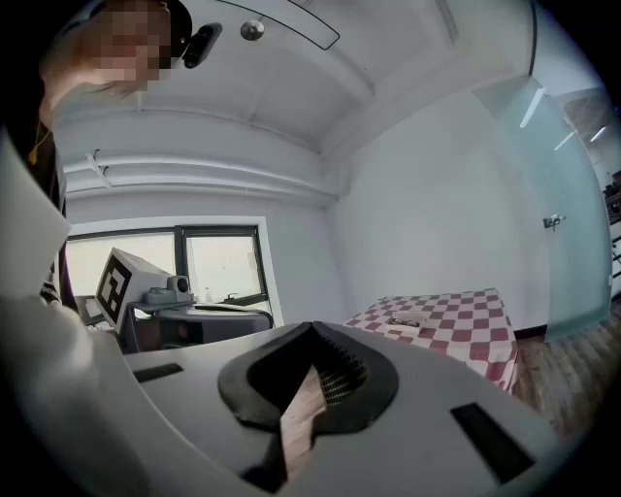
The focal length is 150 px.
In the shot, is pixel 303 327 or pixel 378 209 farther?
pixel 378 209

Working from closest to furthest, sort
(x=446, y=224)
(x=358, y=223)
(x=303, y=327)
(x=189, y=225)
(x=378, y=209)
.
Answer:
(x=303, y=327) < (x=446, y=224) < (x=189, y=225) < (x=378, y=209) < (x=358, y=223)

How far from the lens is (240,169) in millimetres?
1087

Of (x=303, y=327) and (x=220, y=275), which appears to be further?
(x=220, y=275)

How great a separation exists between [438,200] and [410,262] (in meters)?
0.695

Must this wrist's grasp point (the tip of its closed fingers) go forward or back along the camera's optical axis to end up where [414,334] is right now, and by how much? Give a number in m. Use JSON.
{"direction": "forward", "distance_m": 0.380}

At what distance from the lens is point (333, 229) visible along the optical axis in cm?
221.7

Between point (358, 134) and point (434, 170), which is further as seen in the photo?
point (358, 134)

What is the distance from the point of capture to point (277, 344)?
71 millimetres

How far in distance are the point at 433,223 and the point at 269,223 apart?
5.727 ft

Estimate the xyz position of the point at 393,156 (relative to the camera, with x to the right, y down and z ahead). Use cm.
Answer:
(95.1, -106.7, 142.0)

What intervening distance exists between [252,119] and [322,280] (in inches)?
99.72

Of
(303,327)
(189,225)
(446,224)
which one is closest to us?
(303,327)

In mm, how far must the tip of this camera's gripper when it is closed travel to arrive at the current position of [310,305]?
1753

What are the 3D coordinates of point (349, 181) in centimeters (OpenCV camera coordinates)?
(53.4, -94.6, 192.5)

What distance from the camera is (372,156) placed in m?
1.628

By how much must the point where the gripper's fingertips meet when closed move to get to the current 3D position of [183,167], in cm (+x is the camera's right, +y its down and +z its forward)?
(-101.1, -69.7, 75.2)

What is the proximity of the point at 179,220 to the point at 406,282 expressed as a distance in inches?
96.23

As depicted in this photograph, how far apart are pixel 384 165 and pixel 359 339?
77.62 inches

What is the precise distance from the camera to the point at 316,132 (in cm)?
220.4

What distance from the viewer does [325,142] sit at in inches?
90.46

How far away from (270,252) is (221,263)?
0.571 meters

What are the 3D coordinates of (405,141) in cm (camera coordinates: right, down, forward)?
(105.8, -121.5, 128.0)

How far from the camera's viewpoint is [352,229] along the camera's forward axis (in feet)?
6.383

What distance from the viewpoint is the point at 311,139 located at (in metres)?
2.338

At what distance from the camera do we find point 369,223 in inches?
69.00

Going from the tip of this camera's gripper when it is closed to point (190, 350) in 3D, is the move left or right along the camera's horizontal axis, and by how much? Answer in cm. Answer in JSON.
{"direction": "left", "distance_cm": 4.9}
